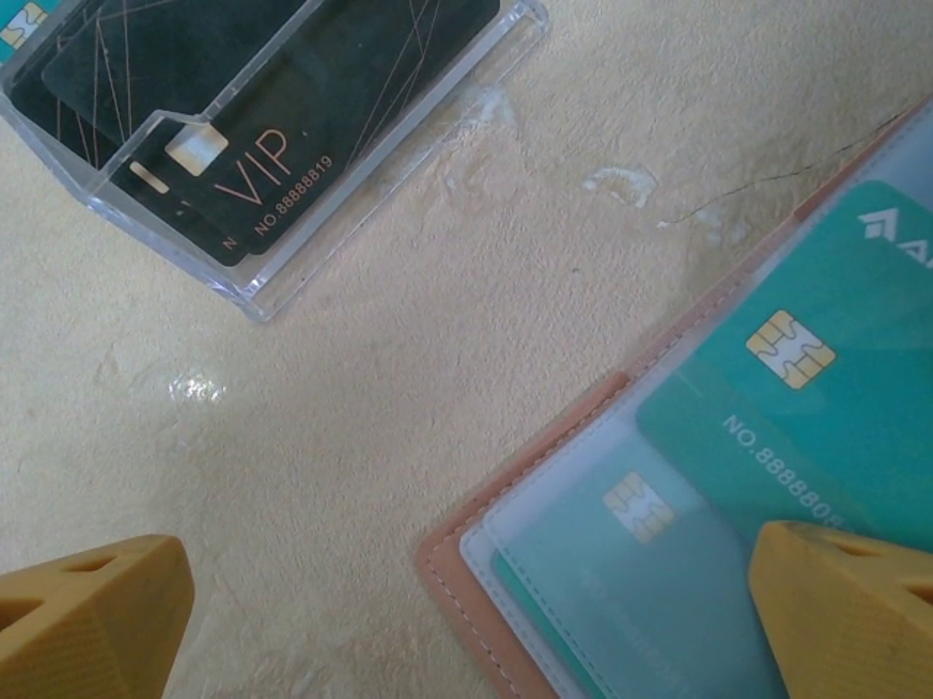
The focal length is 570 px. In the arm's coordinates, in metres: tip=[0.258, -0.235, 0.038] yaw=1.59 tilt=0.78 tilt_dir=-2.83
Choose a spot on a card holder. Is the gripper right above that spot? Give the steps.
Card holder: at (526, 647)
Where the gripper would land: (489, 547)
Gap right in the image ≈ 0.007 m
Gap up in the image ≈ -0.018 m
Image right, in the arm's axes = (cos(yaw), sin(yaw)) = (cos(1.59), sin(1.59)) = (-0.019, 1.000)
Image up, in the arm's axes = (-sin(yaw), cos(yaw)) = (-1.000, -0.019)
Move = gap right × image right + gap up × image up = 0.007 × (-0.019, 1.000) + (-0.018) × (-1.000, -0.019) = (0.018, 0.007) m
New position = tip + move = (0.258, -0.235) + (0.018, 0.007) = (0.276, -0.228) m
Distance to move = √(0.018² + 0.007²) = 0.019 m
Lined up (within 0.02 m)? 0.019 < 0.02, so yes
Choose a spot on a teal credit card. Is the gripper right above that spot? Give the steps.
Teal credit card: at (795, 415)
Where the gripper would land: (489, 547)
Gap right in the image ≈ 0.056 m
Gap up in the image ≈ 0.023 m
Image right, in the arm's axes = (cos(yaw), sin(yaw)) = (cos(1.59), sin(1.59)) = (-0.019, 1.000)
Image up, in the arm's axes = (-sin(yaw), cos(yaw)) = (-1.000, -0.019)
Move = gap right × image right + gap up × image up = 0.056 × (-0.019, 1.000) + 0.023 × (-1.000, -0.019) = (-0.024, 0.056) m
New position = tip + move = (0.258, -0.235) + (-0.024, 0.056) = (0.234, -0.179) m
Distance to move = √((-0.024)² + 0.056²) = 0.061 m
Lined up (within 0.02 m)? 0.061 ≥ 0.02, so no
